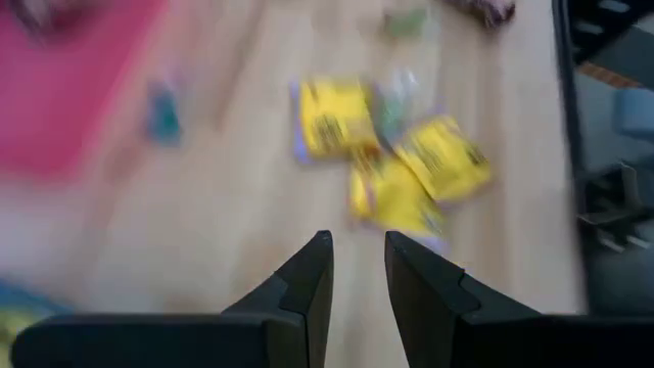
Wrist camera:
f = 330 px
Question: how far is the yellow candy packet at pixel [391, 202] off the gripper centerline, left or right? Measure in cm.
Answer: 3.7cm right

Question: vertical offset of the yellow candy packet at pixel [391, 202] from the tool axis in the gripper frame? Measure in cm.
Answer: 4.3cm down

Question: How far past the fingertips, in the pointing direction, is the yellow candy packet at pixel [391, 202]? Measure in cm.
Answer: About 14.0cm

